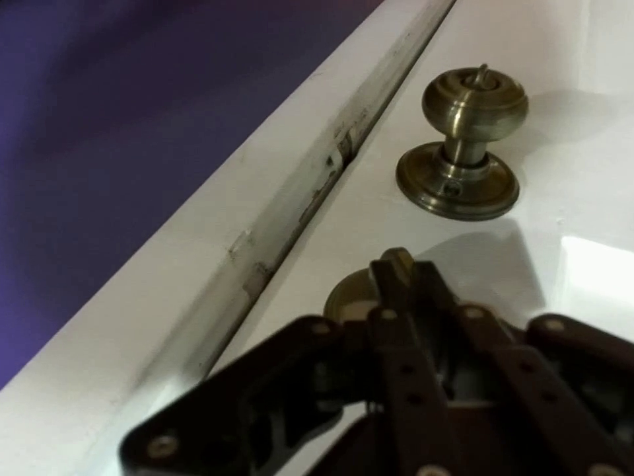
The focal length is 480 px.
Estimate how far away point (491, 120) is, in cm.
23.8
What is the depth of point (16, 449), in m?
0.148
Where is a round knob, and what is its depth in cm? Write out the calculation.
Pixel: (476, 98)
Endpoints: (425, 114), (525, 95)
Size in pixels = √((525 − 425)² + (114 − 95)²) = 102 px
Actual size ≈ 5.0 cm
Depth = focal length × actual size / size in pixels = 480 × 5.0 / 102 = 23.5 cm
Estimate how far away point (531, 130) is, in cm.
33.4
